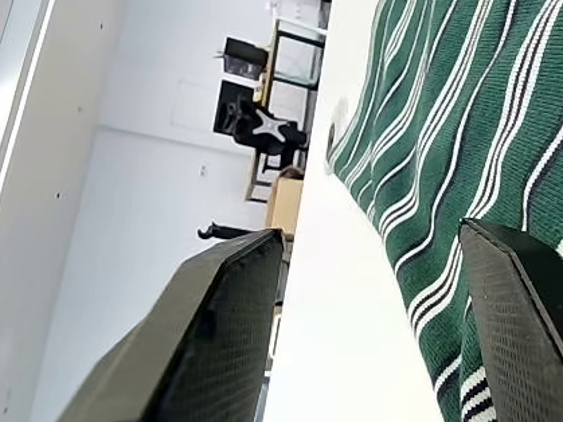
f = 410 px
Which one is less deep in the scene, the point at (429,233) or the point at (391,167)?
the point at (429,233)

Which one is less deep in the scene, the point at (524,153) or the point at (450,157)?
the point at (524,153)

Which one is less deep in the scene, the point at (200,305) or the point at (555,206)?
the point at (200,305)

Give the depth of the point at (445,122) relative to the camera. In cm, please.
about 16.1 cm

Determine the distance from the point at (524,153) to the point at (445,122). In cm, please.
about 6.2 cm

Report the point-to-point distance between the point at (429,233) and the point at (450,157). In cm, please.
about 3.1 cm

